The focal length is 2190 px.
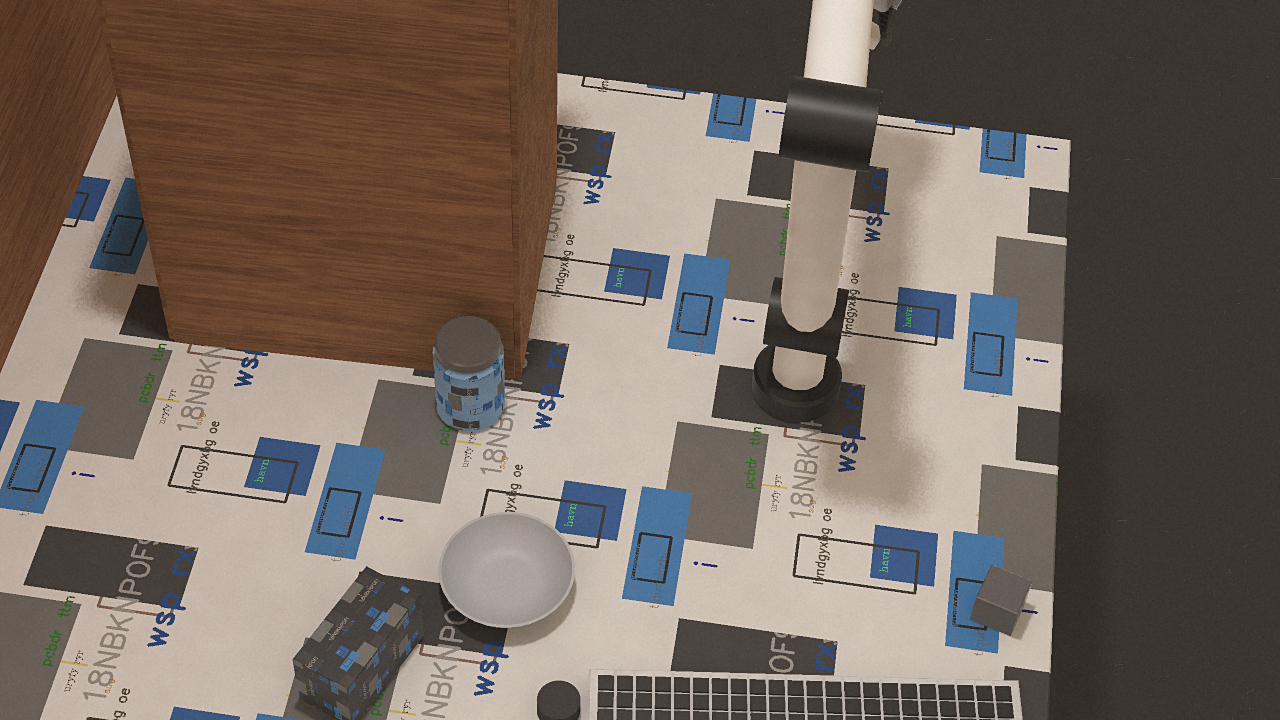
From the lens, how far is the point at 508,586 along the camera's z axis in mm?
2270

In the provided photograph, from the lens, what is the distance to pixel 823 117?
6.309 feet

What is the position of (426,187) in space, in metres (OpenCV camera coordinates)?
(-0.215, -0.174, 2.206)

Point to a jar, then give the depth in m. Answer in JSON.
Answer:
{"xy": [469, 373], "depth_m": 2.312}

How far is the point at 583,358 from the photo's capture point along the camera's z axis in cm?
246.3

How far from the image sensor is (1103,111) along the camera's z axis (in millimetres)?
3742

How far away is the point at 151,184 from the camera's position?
225.0 cm

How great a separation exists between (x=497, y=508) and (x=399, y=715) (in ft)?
0.87

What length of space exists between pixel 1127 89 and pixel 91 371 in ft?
6.68

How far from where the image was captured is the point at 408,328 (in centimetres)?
239.0

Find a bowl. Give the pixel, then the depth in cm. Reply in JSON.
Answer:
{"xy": [506, 569], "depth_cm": 228.3}

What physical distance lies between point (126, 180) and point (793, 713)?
1.04m

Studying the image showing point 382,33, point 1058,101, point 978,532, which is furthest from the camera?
point 1058,101

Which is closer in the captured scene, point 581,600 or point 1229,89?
point 581,600

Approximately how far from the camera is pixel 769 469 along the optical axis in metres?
2.38

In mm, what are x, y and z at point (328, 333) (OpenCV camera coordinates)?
(-343, -29, 2413)

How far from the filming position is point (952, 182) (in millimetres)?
2649

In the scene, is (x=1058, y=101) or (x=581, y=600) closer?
(x=581, y=600)

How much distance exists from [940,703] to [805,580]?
0.652 feet
